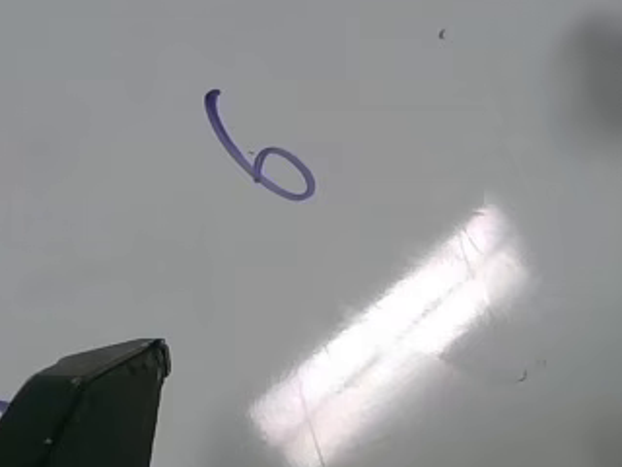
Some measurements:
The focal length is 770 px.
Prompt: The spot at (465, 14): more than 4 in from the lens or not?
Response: yes

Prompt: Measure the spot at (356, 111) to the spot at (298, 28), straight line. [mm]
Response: about 29 mm

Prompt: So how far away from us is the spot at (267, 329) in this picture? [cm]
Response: about 15.7 cm

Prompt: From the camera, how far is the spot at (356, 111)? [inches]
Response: about 7.5 in

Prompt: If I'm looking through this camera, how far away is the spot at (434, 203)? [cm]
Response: about 17.9 cm

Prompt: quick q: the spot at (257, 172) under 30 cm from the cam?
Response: yes

